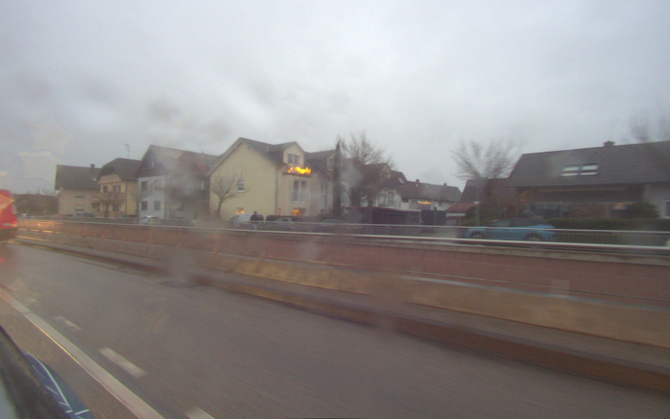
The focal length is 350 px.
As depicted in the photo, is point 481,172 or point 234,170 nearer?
point 481,172

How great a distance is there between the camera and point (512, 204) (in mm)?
28874

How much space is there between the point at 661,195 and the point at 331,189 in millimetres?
27197

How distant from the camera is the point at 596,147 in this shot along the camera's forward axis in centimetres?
3187

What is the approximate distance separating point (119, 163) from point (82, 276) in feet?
178

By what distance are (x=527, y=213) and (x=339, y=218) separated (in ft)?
54.6

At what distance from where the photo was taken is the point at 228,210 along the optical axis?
37861 mm

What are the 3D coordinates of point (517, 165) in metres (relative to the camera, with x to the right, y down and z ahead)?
(7.18, -1.59, 13.33)

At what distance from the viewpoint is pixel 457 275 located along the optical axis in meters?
13.5

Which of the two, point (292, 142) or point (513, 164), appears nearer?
point (513, 164)

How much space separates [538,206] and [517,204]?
13.8 feet

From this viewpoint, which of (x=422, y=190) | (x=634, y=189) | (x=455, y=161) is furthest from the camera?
(x=422, y=190)

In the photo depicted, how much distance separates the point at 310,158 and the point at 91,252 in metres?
28.9

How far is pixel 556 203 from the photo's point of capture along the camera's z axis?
1204 inches

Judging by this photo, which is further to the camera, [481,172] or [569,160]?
[569,160]

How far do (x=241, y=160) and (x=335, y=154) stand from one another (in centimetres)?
1006

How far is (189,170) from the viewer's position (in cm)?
4666

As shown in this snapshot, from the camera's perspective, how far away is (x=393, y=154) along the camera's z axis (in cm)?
3218

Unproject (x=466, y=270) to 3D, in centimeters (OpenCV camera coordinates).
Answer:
(522, 230, 1329)

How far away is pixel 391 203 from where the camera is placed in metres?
48.8

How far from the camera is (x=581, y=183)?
27.7 m

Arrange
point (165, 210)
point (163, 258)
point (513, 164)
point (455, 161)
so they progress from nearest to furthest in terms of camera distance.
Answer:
point (163, 258)
point (513, 164)
point (455, 161)
point (165, 210)

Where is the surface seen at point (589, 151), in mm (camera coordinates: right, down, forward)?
(23761, -5072, 31784)
